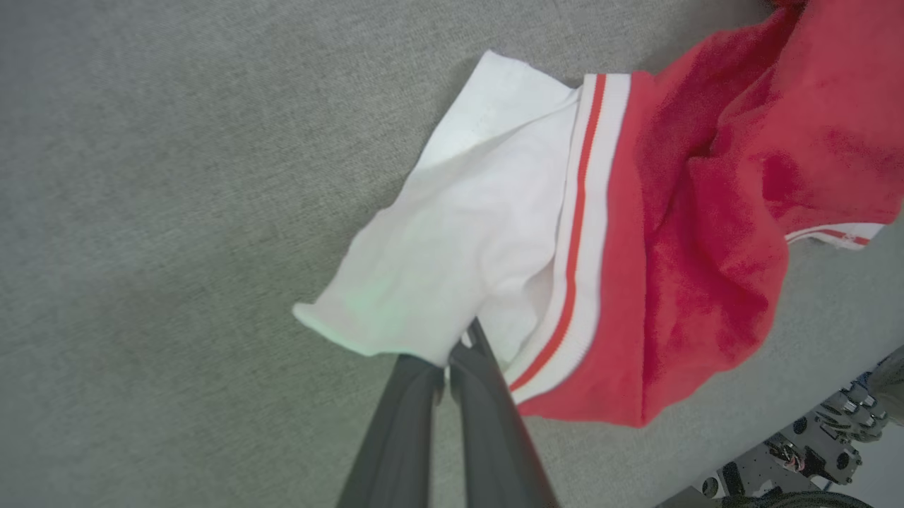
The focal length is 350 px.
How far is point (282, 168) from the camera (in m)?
0.138
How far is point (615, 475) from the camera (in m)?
0.173
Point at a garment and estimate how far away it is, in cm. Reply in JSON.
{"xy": [726, 157], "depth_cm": 12.6}
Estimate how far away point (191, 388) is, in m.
0.133
